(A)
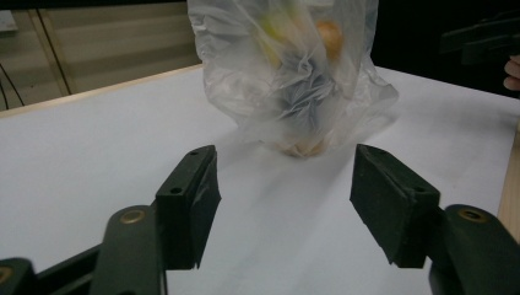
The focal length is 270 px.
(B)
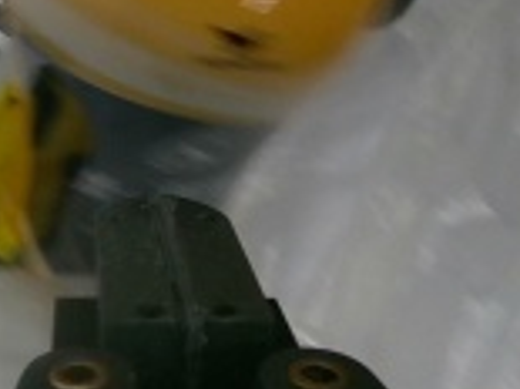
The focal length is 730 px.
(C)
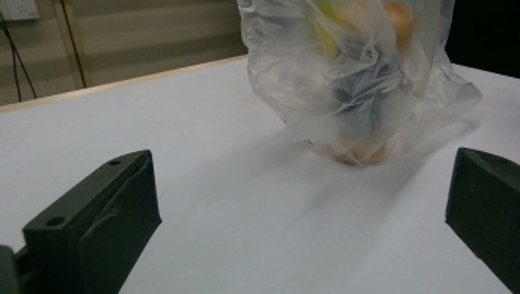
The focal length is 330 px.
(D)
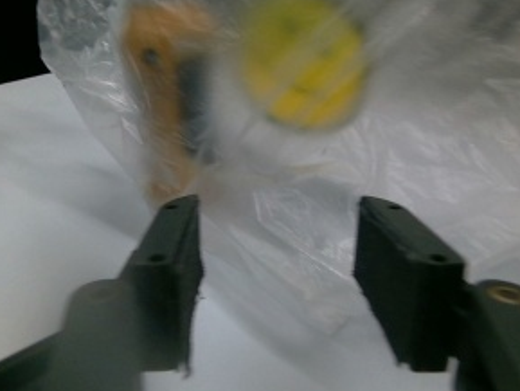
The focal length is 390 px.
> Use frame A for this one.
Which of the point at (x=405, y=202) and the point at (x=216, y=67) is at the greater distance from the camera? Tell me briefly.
I think the point at (x=216, y=67).
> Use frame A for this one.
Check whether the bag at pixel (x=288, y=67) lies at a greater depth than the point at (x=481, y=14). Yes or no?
No.
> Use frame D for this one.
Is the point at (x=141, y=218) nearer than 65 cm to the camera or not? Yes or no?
Yes.
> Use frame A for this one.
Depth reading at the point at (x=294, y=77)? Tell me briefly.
21.7 cm from the camera.
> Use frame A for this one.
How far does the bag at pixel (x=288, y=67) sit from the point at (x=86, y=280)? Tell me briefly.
Looks like 19.3 cm.
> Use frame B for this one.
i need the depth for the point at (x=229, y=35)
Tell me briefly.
The point at (x=229, y=35) sits about 10.5 cm away.
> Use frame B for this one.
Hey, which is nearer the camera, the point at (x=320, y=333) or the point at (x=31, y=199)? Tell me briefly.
That's the point at (x=31, y=199).
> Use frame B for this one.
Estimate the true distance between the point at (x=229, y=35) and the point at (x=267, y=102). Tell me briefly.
Somewhere around 1.5 cm.
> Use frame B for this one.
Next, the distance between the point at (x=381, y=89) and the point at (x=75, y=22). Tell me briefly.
About 18.9 cm, straight-line.
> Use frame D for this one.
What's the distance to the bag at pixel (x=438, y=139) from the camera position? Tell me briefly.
It's roughly 18.8 cm from the lens.
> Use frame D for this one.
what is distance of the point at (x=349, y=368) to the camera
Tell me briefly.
About 18.4 cm from the camera.
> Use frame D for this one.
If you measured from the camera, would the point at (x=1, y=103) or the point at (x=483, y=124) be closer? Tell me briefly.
Should be the point at (x=483, y=124).
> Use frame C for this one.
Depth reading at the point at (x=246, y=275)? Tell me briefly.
Close to 20.0 cm.
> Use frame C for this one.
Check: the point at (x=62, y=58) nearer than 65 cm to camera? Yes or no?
No.
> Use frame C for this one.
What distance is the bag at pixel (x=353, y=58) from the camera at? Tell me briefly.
Looks like 22.2 cm.
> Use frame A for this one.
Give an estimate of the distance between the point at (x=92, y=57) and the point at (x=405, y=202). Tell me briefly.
Looks like 166.1 cm.
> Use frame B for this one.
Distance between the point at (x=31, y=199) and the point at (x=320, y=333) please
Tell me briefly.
Estimated: 10.1 cm.
